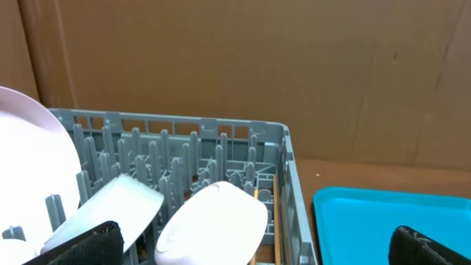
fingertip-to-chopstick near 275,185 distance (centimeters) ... 39.0
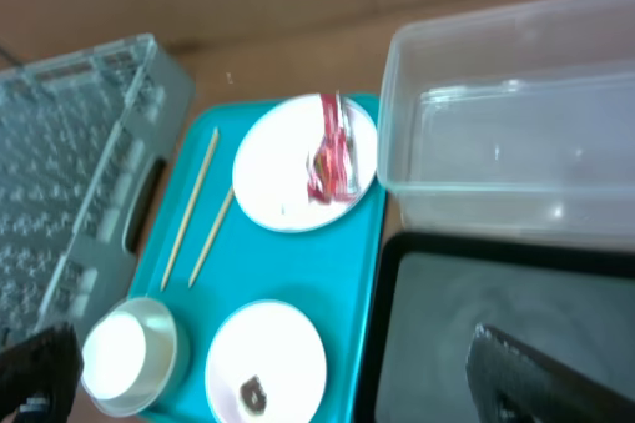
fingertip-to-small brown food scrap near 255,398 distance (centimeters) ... 33.0
